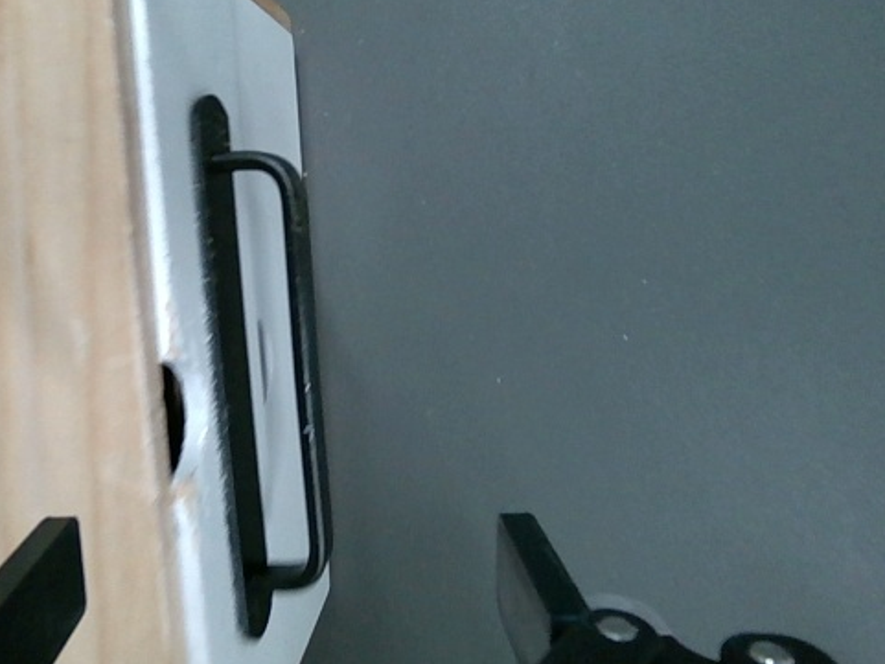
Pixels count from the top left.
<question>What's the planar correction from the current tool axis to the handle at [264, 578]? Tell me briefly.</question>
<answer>About 0.7 inches left and 2.3 inches down.</answer>
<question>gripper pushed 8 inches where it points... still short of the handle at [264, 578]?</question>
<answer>no</answer>
